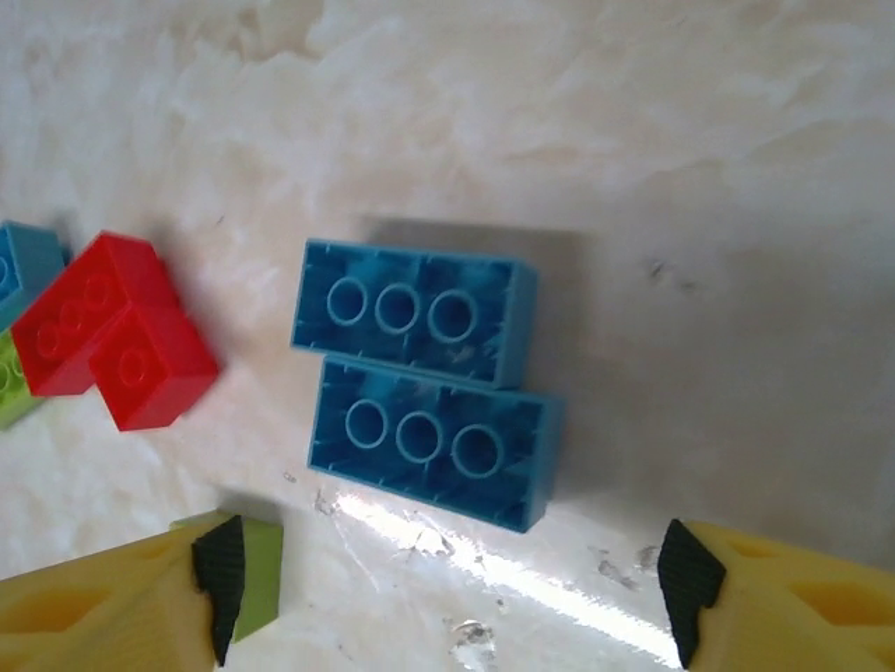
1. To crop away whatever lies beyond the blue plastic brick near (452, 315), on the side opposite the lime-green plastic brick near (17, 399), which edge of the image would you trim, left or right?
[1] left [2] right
2
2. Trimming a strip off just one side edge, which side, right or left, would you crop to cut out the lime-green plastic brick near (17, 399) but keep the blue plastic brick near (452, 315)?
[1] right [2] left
2
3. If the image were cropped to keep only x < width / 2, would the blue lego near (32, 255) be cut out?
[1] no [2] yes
1
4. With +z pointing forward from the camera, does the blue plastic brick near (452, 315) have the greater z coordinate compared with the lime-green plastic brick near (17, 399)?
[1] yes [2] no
2
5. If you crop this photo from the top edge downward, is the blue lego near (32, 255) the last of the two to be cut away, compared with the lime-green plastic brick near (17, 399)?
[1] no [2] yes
1
